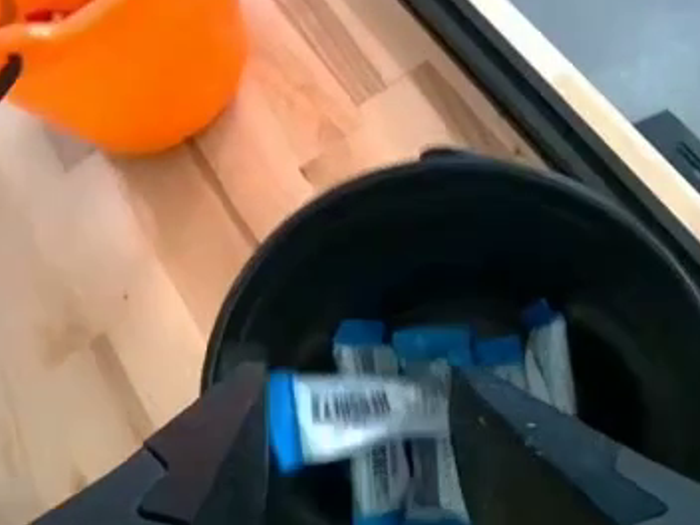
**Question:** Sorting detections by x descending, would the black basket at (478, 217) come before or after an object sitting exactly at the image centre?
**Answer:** before

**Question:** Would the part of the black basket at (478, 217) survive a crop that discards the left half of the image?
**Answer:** yes

